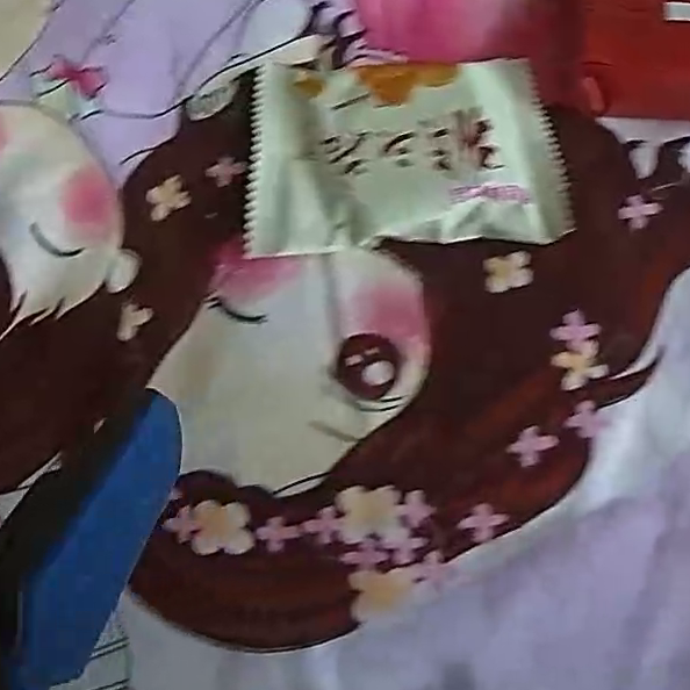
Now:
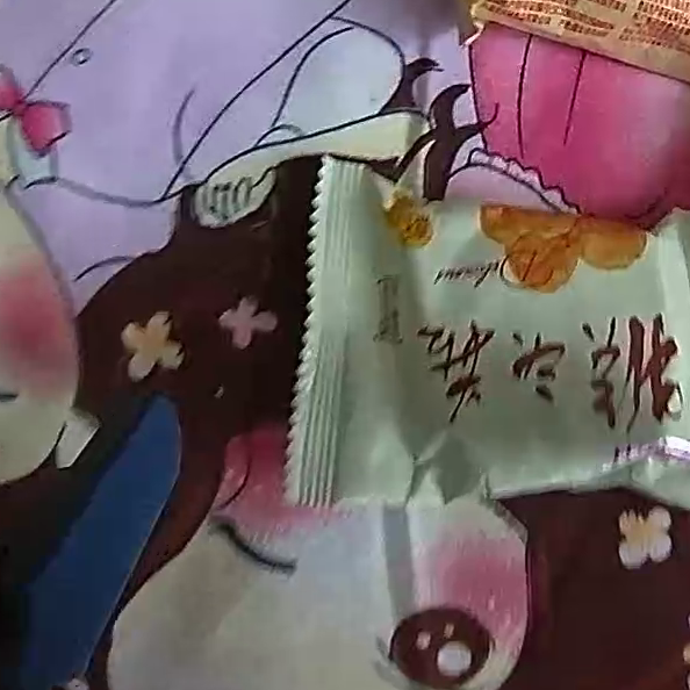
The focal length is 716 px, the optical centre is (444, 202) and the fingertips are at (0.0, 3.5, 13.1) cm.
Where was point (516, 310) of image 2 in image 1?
[379, 118]
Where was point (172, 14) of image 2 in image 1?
[164, 6]
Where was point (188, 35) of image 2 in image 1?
[176, 16]
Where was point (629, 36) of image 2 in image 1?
out of view
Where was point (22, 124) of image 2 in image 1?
[77, 83]
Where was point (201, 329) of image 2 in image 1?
[197, 180]
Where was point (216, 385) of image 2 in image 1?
[207, 211]
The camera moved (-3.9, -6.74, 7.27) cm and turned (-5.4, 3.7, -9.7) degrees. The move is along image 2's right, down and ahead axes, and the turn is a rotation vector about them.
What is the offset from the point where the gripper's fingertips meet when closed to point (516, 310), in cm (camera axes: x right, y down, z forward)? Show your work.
Match in image 1: (379, 118)
Lens distortion: small
Without the rotation = (379, 118) rotated by (5.4, -3.7, 9.7) degrees = (352, 34)
Disparity in y = 34 − 310 = -276 px
Pixels from centre = 34 − 202 = -168 px
Depth = (focal length × move down − pixels from centre × move ahead) ÷ disparity = (716 × (-6.74) − (-168) × 7.27) ÷ (-276) = (-4825.84 − (-1221.36)) ÷ (-276) = -3604.48 ÷ (-276) = 13.1 cm
Right of the camera = (x − centre x) × depth ÷ focal length = (516 − 444) × 13.1 ÷ 716 = 1.3 cm
Down from the camera = (y − centre y) × depth ÷ focal length = (310 − 202) × 13.1 ÷ 716 = 2.0 cm
From the fingertips = (right, down, depth) − fingertips = (1.3, 2.0, 13.1) − (0.0, 3.5, 13.1) = (1.3, -1.5, 0.0) cm
Between the fingers? maybe
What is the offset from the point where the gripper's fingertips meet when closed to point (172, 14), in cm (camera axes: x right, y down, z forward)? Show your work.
Match in image 1: (164, 6)
Lens distortion: too large to triangulate
Depth by eye ≈ 15.3 cm
Right of the camera ≈ -6.3 cm
Down from the camera ≈ -4.3 cm
From the fingertips = (right, down, depth) − fingertips = (-6.3, -4.3, 15.3) − (0.0, 3.5, 13.1) = (-6.3, -7.8, 2.2) cm
Between the fingers? no
